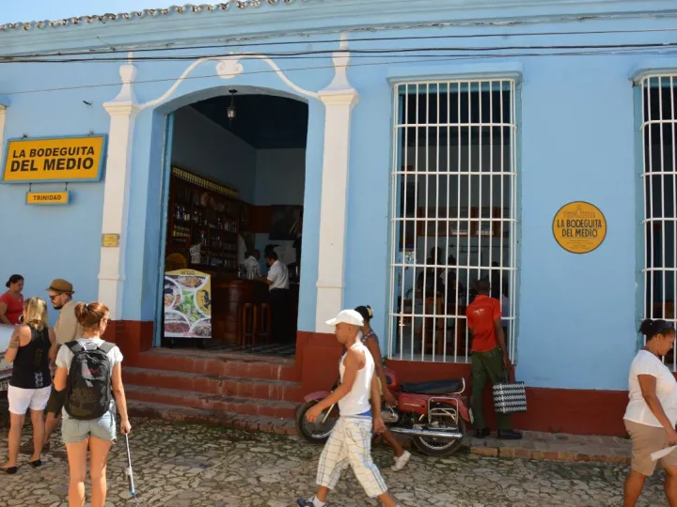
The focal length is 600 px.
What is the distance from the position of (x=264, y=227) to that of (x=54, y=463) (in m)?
8.54

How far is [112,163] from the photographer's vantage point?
808 centimetres

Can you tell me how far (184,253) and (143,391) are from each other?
3830 mm

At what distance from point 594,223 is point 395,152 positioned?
2455mm

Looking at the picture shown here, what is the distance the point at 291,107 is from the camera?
10729 millimetres

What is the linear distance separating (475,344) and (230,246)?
735cm

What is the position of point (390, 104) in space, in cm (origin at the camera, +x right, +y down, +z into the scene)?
(65, -184, 737)

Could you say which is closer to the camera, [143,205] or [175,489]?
[175,489]

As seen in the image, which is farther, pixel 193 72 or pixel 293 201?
pixel 293 201

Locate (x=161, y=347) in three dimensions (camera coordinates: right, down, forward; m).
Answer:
(-2.49, 1.33, 8.35)

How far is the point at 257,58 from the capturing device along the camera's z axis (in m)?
7.85

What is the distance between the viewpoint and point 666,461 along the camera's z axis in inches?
162

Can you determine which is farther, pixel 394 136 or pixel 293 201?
pixel 293 201

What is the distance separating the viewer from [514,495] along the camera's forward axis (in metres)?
4.91

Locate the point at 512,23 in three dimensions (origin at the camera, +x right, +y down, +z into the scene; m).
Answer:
(2.10, -2.78, 7.18)

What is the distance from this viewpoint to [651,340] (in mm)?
4327

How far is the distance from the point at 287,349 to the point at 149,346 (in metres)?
2.04

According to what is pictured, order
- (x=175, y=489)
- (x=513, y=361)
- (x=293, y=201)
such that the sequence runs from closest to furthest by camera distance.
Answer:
(x=175, y=489), (x=513, y=361), (x=293, y=201)

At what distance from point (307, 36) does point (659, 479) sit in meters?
6.32

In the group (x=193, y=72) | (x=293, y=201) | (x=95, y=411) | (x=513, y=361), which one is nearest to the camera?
(x=95, y=411)

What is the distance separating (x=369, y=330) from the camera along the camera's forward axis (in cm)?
617

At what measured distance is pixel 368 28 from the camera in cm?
751

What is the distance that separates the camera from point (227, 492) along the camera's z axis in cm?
475
